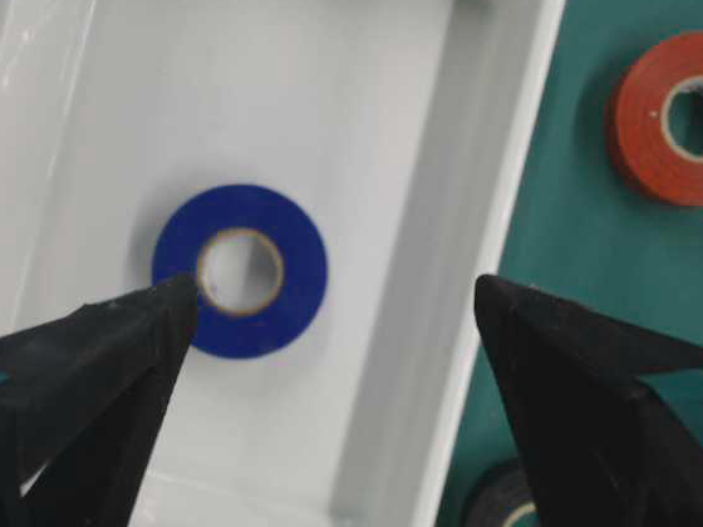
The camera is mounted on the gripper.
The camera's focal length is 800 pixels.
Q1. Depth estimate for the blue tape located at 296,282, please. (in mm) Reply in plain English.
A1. Looks like 339 millimeters.

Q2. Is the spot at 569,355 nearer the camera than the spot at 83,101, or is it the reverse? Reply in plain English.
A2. Closer: the spot at 569,355

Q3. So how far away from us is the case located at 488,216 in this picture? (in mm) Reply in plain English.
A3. I'd estimate 323 millimeters.

